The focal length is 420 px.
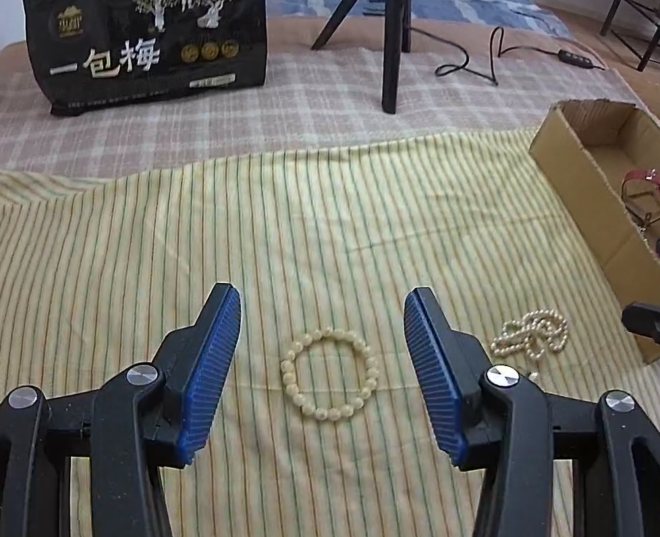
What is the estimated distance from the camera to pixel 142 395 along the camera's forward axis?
73mm

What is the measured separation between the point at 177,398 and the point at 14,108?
0.44 m

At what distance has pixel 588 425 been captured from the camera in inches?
2.75

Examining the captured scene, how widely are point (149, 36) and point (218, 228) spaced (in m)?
0.20

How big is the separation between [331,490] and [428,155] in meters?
0.28

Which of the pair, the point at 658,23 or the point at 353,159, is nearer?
the point at 353,159

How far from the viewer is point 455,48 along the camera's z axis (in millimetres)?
482

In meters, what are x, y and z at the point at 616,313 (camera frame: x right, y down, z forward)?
(0.239, 0.050, 0.290)

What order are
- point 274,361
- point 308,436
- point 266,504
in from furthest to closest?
point 274,361 > point 308,436 > point 266,504

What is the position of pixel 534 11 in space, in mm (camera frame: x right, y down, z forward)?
(446, -520, 679)

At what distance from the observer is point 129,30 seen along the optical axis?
0.30 m

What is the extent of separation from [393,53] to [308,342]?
29.1 centimetres

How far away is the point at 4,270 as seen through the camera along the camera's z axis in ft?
0.78

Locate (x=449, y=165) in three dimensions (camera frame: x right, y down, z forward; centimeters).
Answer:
(10.7, -9.0, 35.4)

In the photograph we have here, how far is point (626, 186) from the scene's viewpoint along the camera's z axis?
36.9 centimetres

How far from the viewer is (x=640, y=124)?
36.7cm

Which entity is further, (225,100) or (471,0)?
(471,0)

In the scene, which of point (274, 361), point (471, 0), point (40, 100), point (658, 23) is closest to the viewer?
point (274, 361)

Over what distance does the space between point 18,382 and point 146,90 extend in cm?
28.4

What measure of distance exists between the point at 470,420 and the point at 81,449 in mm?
77

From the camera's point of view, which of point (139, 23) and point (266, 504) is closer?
point (266, 504)

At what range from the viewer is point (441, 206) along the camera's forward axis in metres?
0.33

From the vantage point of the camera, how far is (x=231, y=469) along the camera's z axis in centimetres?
21.2
